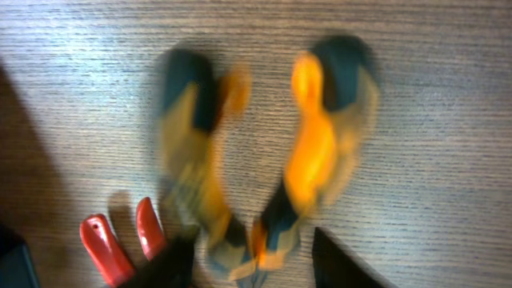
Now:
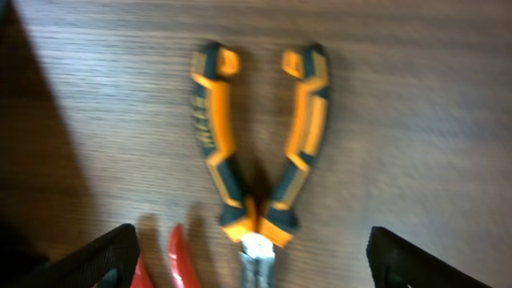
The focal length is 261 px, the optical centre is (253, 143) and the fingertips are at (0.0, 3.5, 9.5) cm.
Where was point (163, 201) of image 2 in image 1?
[130, 176]
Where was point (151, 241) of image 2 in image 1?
[122, 218]
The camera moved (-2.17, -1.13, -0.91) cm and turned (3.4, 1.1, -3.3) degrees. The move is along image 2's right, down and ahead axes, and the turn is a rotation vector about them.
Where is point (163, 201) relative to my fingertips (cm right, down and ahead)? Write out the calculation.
In image 1: (130, 176)
Lens distortion: small
Corrected for the turn = (130, 176) rotated by (-3.4, -1.1, 3.3) degrees = (121, 185)
Parallax in x = 121 - 163 = -42 px
Pixels from centre = 121 - 253 = -132 px
Depth = (focal length * move right - pixels from centre * move ahead) / parallax = (261 * (-2.17) - (-132) * (-0.91)) / (-42) = (-566.37 - 120.12) / (-42) = -686.49 / (-42) = 16.3 cm
Right of the camera = (x - centre x) * depth / focal length = (163 - 253) * 16.3 / 261 = -5.6 cm
Down from the camera = (y - centre y) * depth / focal length = (201 - 143) * 16.3 / 261 = 3.6 cm
From the fingertips = (right, down, depth) - fingertips = (-5.6, 3.6, 16.3) - (0.0, 3.5, 9.5) = (-5.6, 0.1, 6.8) cm
Would the fingertips close on that exact spot? no
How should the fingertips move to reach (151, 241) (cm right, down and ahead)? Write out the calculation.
In image 1: (122, 218)
Lens distortion: small
Corrected for the turn = (122, 218) rotated by (-3.4, -1.1, 3.3) degrees = (108, 228)
Parallax in x = 108 - 151 = -43 px
Pixels from centre = 108 - 253 = -145 px
Depth = (focal length * move right - pixels from centre * move ahead) / parallax = (261 * (-2.17) - (-145) * (-0.91)) / (-43) = (-566.37 - 131.95) / (-43) = -698.32 / (-43) = 16.2 cm
Right of the camera = (x - centre x) * depth / focal length = (151 - 253) * 16.2 / 261 = -6.3 cm
Down from the camera = (y - centre y) * depth / focal length = (241 - 143) * 16.2 / 261 = 6.1 cm
From the fingertips = (right, down, depth) - fingertips = (-6.3, 6.1, 16.2) - (0.0, 3.5, 9.5) = (-6.3, 2.6, 6.7) cm
Would the fingertips close on that exact spot? no
